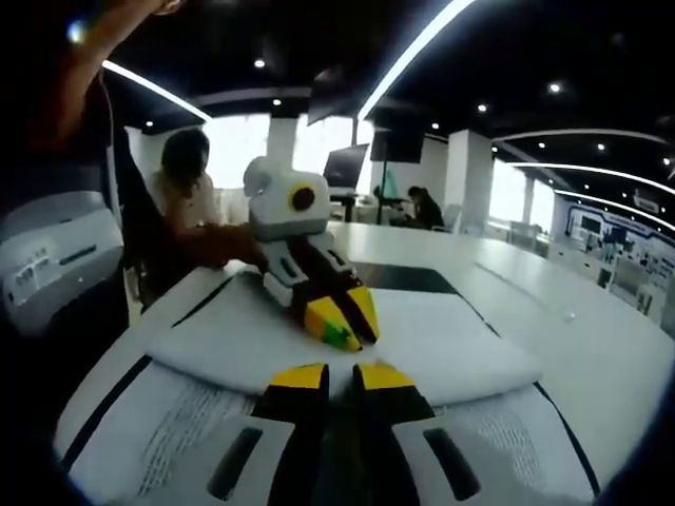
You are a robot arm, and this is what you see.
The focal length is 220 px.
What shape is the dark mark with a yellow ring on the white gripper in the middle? It is round.
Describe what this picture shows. A wide-angle view from a gripper shows a white table with folded white material on it, a second gripper above it, and people seated in an office with a dark ceiling and bright strip lights.
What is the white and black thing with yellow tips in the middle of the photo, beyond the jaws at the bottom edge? It looks like another robotic gripper.
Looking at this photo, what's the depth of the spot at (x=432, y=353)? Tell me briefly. Approximately 6.3 inches.
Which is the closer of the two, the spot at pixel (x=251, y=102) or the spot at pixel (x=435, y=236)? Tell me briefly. The spot at pixel (x=435, y=236), it seems.
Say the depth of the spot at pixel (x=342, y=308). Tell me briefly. Close to 7.1 inches.
